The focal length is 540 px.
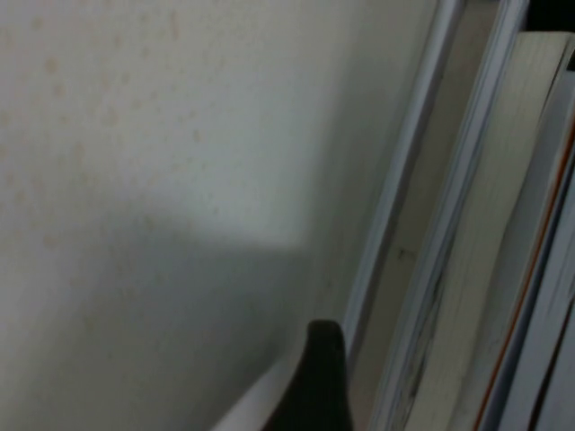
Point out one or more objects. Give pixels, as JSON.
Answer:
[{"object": "book", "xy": [503, 269]}]

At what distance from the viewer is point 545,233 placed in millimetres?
143
